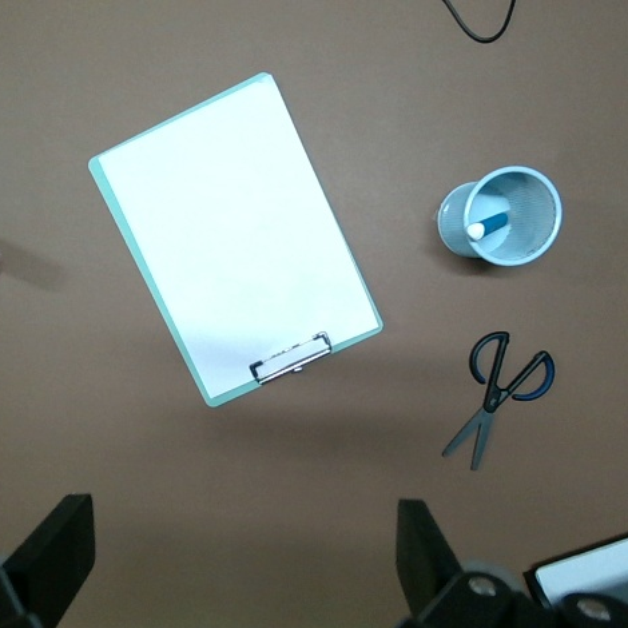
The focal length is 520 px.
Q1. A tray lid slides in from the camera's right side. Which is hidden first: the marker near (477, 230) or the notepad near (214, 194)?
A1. the marker

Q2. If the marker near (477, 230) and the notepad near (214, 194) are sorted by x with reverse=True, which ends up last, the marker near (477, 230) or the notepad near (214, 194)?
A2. the notepad

